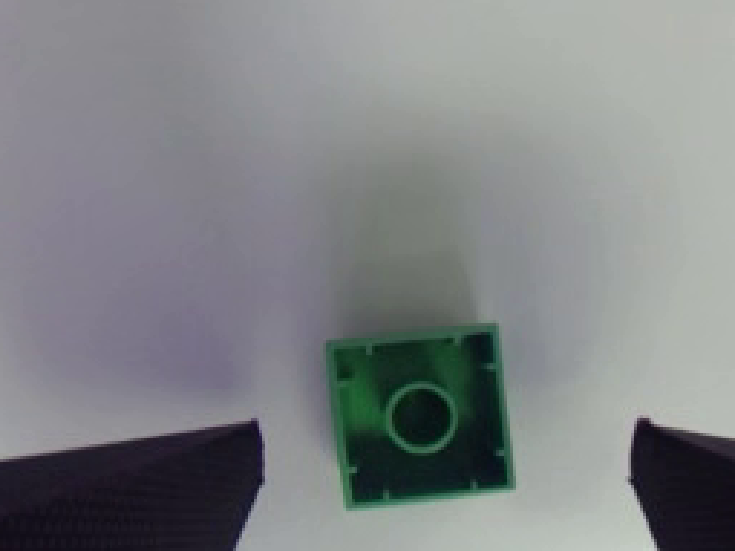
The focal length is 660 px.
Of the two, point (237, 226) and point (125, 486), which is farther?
point (237, 226)

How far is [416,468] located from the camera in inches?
4.94

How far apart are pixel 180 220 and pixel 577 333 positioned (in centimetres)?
9.3

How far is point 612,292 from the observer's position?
13.9cm

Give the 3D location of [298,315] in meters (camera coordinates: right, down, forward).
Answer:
(-0.015, 0.009, 0.142)

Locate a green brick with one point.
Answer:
(416, 419)

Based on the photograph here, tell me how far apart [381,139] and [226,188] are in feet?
0.12

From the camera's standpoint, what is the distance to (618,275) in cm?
14.0

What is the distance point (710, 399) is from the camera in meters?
0.14

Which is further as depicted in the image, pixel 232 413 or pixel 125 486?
pixel 232 413

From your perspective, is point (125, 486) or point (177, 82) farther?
point (177, 82)

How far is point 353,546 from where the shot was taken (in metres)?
0.14

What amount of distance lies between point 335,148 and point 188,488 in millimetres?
85

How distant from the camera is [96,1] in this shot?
6.02 inches

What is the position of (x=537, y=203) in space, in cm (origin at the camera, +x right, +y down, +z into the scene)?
(3.8, -1.6, 14.2)

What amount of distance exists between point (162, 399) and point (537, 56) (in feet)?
0.39

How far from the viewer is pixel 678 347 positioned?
137 millimetres

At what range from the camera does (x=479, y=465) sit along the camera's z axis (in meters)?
0.12
